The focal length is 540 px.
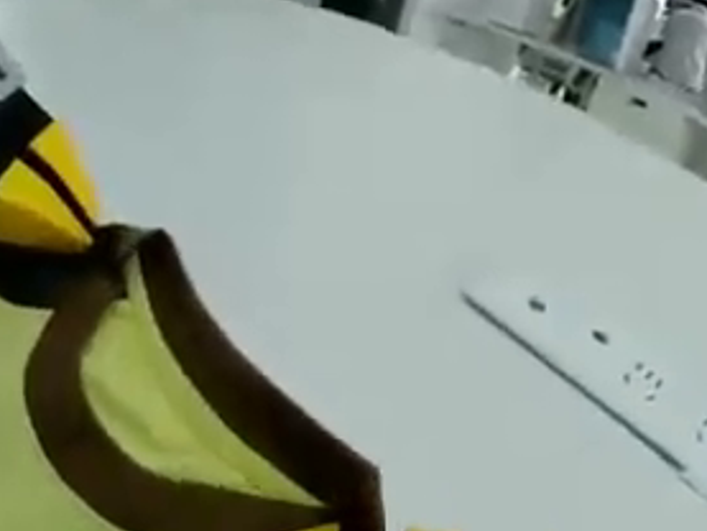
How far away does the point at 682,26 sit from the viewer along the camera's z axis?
10.314ft

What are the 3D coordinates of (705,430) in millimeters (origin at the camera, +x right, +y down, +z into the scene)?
(156, 71, 196)

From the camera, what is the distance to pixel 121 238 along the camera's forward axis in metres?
0.197

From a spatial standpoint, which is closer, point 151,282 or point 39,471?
point 39,471

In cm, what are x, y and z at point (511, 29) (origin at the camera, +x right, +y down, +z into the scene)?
(67.8, -104.3, 215.2)

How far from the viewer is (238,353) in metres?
0.169

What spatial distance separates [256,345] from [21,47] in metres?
0.551

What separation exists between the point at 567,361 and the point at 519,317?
1.25 inches

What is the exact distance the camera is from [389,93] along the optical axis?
1.777 ft

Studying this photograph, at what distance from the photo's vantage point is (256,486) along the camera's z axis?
0.454ft

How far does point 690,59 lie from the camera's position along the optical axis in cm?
318.8

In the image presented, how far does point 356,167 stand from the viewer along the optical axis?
1.153 ft

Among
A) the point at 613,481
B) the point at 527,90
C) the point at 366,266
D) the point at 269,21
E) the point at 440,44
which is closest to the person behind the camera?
the point at 613,481

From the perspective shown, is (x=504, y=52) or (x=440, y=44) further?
(x=504, y=52)

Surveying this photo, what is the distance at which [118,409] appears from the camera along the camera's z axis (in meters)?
0.146

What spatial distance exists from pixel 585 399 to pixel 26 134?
245 millimetres

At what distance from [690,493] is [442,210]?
0.210m

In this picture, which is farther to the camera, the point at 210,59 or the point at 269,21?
the point at 269,21

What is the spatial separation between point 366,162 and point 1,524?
30.5 centimetres

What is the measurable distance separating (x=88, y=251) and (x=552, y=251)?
24.8 centimetres

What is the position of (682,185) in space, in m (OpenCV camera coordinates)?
(0.384, -0.101, 0.550)

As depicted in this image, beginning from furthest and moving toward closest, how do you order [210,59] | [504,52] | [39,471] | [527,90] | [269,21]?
[504,52], [269,21], [527,90], [210,59], [39,471]

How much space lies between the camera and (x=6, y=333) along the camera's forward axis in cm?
15.9
